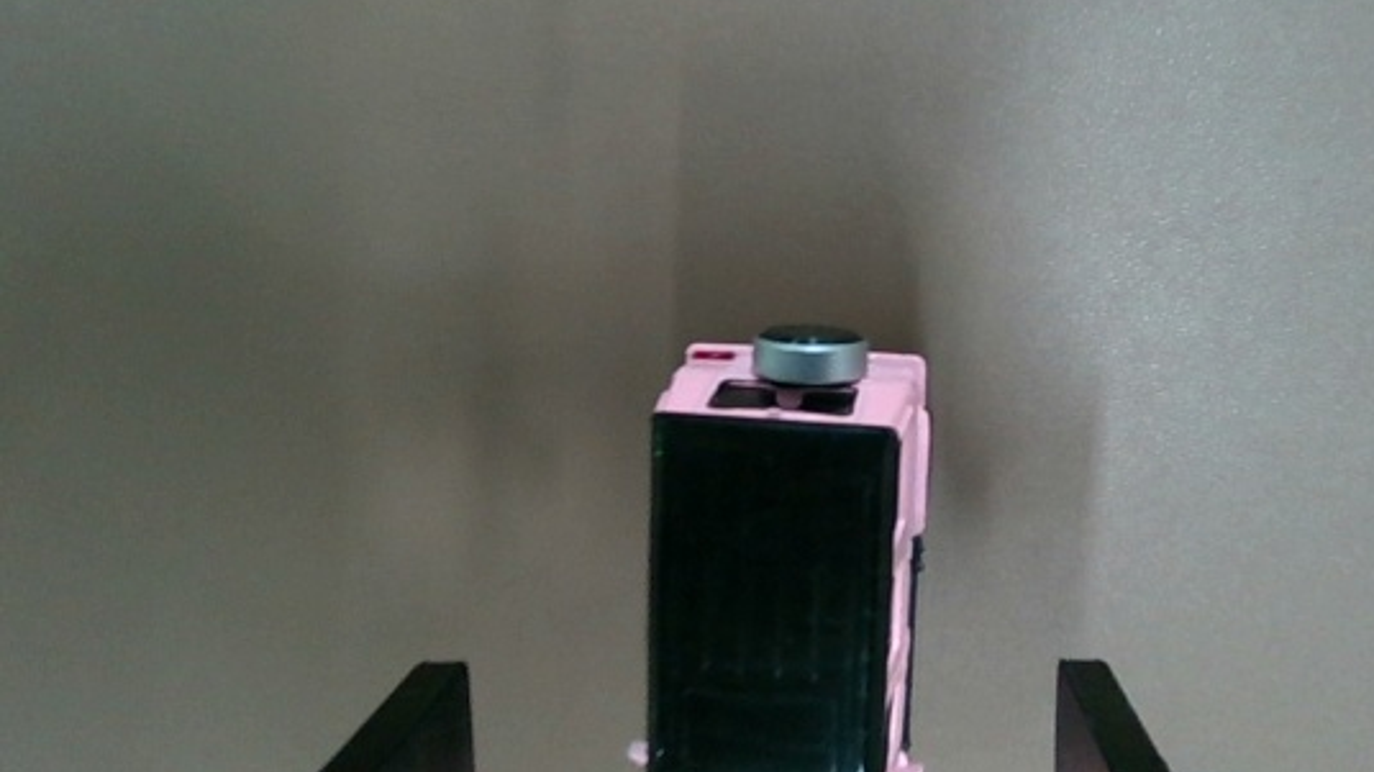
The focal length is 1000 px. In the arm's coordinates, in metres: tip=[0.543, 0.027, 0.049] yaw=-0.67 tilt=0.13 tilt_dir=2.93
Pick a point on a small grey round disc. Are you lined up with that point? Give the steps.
Small grey round disc: at (806, 355)
Spot straight below the gripper: (768, 672)
Gap right in the picture ≈ 0.005 m
Gap up in the picture ≈ 0.051 m
Picture right, in the arm's axes = (cos(yaw), sin(yaw)) = (cos(-0.67), sin(-0.67)) = (0.784, -0.621)
Picture up, in the arm's axes = (-sin(yaw), cos(yaw)) = (0.621, 0.784)
Move = gap right · picture right + gap up · picture up = 0.005 · (0.784, -0.621) + 0.051 · (0.621, 0.784) = (0.036, 0.037) m
New position = tip + move = (0.543, 0.027) + (0.036, 0.037) = (0.579, 0.064) m
Distance to move = √(0.036² + 0.037²) = 0.052 m
Lined up (within 0.02 m)? 0.052 ≥ 0.02, so no
